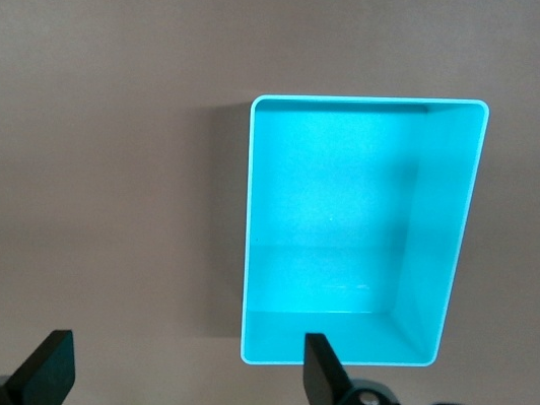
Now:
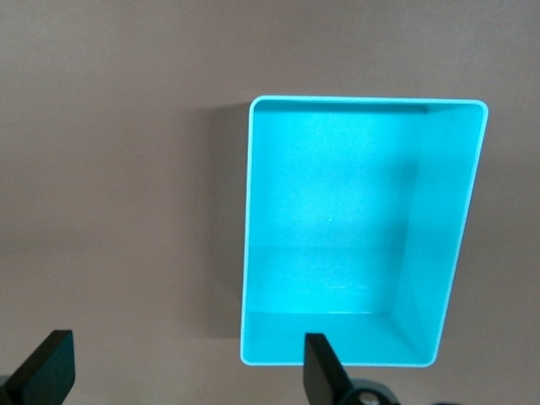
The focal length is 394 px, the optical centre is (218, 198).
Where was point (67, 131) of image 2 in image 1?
[68, 130]
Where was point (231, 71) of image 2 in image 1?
[233, 71]
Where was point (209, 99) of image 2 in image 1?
[210, 99]
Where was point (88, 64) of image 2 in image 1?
[90, 63]
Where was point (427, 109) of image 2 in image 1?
[428, 108]
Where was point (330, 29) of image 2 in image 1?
[331, 29]
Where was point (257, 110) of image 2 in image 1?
[258, 109]
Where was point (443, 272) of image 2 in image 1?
[443, 272]
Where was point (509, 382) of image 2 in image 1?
[508, 381]
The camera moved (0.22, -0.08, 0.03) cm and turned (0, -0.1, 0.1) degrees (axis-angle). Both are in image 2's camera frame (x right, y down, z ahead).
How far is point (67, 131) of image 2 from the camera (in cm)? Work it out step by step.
In image 1: (68, 130)
Lens distortion: small
With the camera's turn undone = (68, 130) rotated by (0, 0.1, -0.1) degrees = (69, 130)
Parallax in x = 69 − 67 = 2 px, too small to triangulate
Estimated depth ≈ 49.5 cm
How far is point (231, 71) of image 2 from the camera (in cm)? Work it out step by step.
In image 1: (233, 71)
Lens distortion: small
With the camera's turn undone = (233, 71) rotated by (0, 0.1, -0.1) degrees = (233, 71)
Parallax in x = 233 − 231 = 2 px, too small to triangulate
Estimated depth ≈ 47.4 cm
